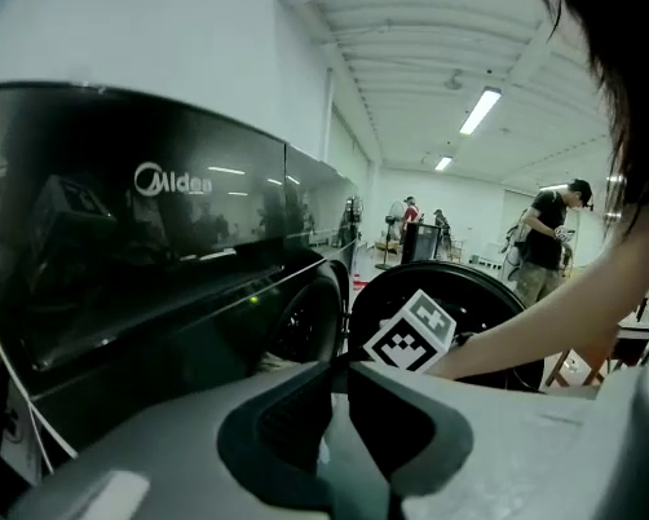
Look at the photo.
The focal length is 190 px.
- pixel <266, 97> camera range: 103 centimeters
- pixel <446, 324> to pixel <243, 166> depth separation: 6 centimeters
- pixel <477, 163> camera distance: 378 centimeters
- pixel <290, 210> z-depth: 19 centimeters
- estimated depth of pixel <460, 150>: 332 centimeters
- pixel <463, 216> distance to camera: 448 centimeters
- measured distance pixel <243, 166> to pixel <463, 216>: 587 centimeters
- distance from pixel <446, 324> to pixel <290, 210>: 21 centimeters
